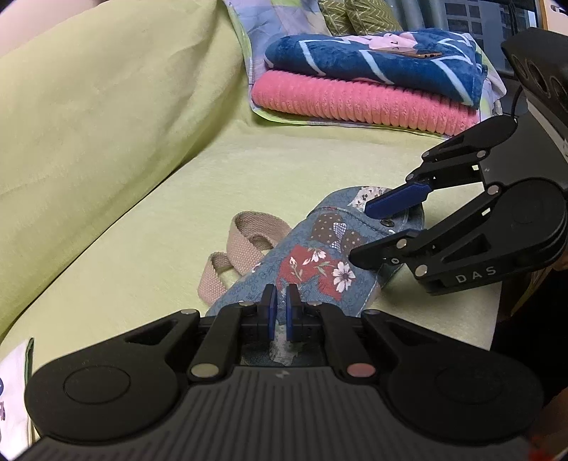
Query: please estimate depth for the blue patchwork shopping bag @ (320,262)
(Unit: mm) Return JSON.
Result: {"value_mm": 181}
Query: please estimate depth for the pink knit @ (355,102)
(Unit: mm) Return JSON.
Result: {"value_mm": 441}
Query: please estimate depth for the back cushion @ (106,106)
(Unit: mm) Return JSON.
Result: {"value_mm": 348}
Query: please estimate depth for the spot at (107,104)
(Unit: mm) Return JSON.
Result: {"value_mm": 347}
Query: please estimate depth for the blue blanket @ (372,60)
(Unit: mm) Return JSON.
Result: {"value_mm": 388}
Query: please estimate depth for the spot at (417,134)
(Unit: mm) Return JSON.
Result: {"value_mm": 415}
